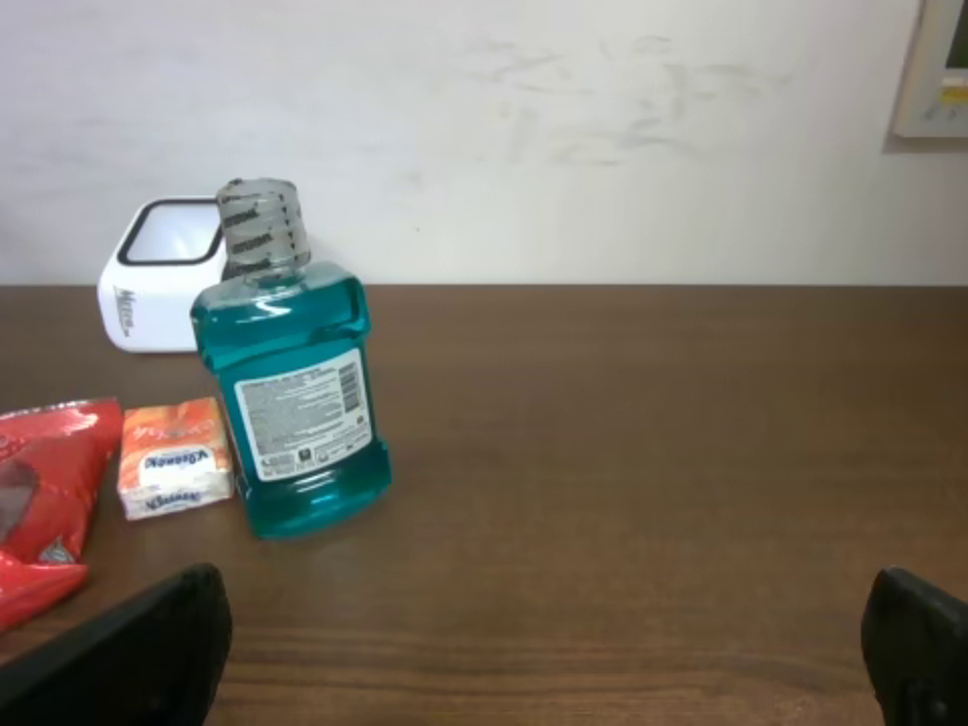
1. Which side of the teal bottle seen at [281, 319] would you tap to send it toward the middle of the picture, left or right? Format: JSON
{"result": "left"}
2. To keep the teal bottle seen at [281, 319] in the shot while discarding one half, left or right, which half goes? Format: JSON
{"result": "right"}
